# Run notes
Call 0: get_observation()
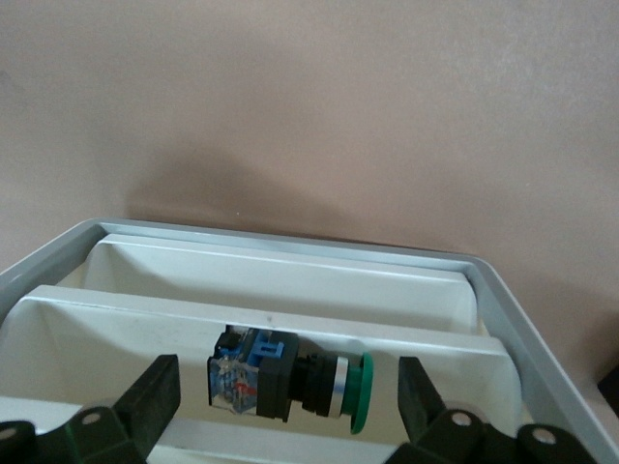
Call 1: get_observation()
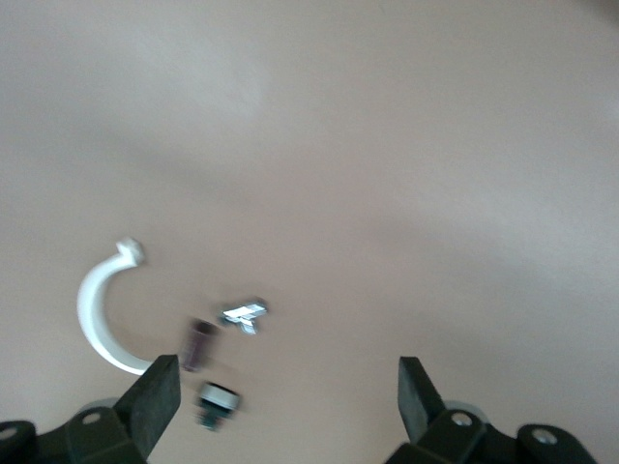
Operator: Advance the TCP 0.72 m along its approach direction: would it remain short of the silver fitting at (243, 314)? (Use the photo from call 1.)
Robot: no
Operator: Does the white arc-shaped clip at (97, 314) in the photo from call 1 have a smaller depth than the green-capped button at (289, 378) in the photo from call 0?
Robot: no
